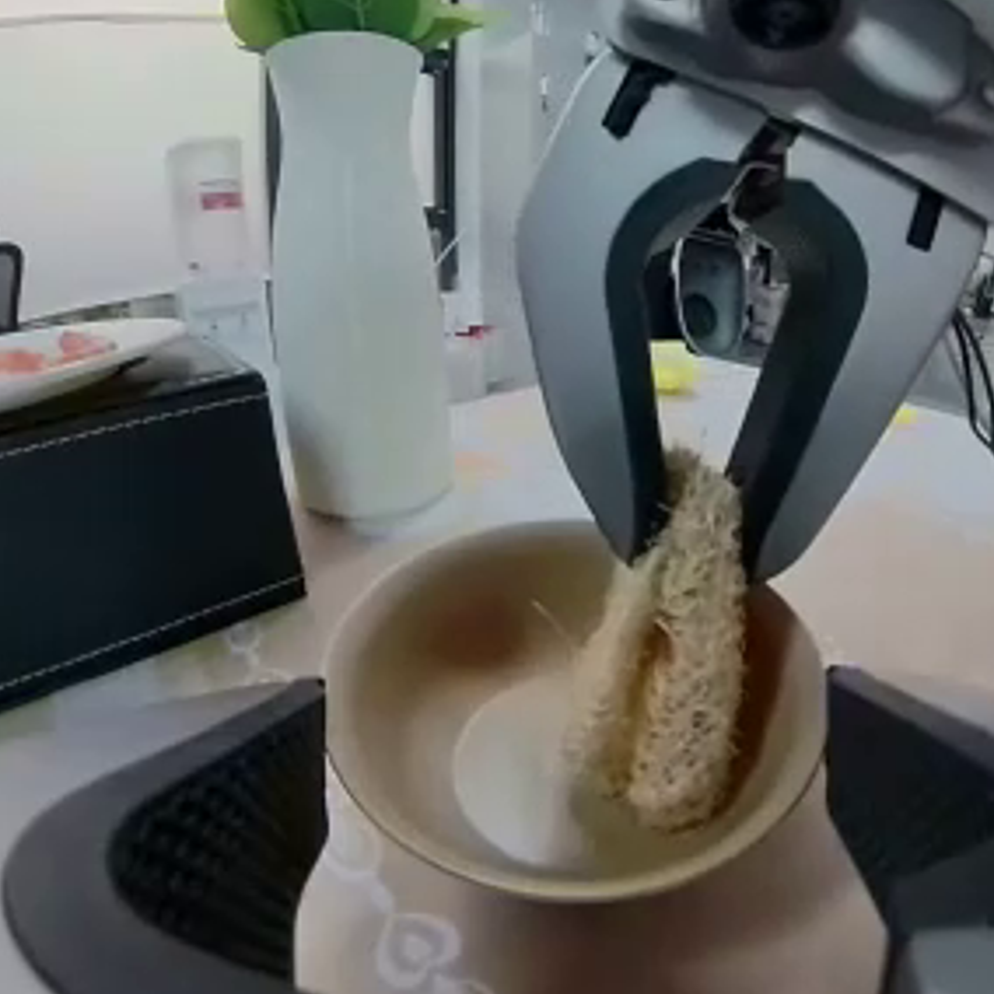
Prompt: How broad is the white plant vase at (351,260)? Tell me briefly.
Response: About 8 centimeters.

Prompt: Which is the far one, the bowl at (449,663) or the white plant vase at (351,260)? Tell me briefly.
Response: the white plant vase

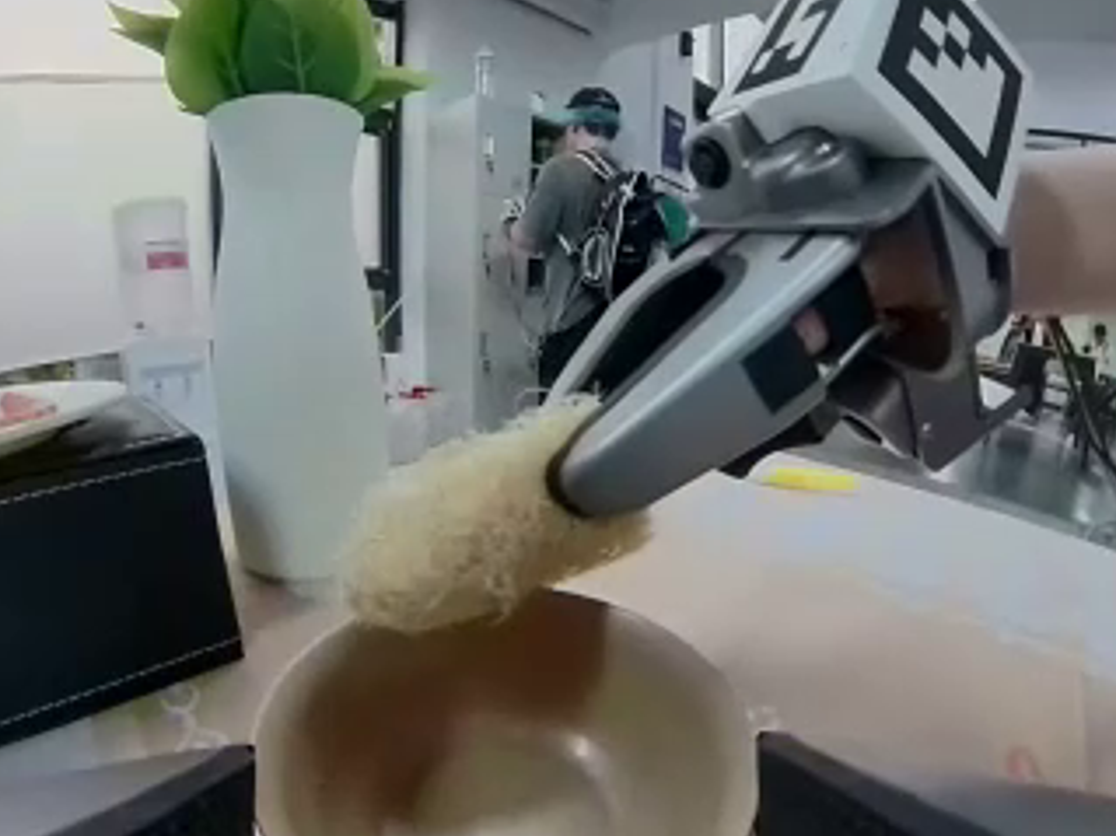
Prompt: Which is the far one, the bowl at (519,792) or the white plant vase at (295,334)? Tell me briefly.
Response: the white plant vase

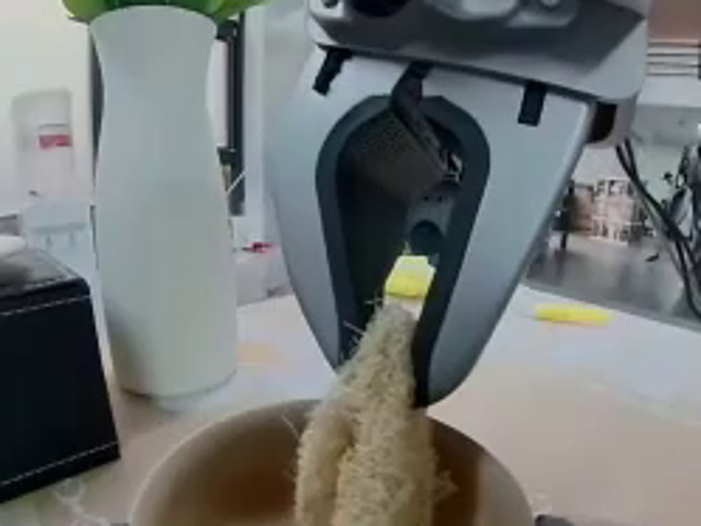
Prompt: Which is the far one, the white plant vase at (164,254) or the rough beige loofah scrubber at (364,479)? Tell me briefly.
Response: the white plant vase

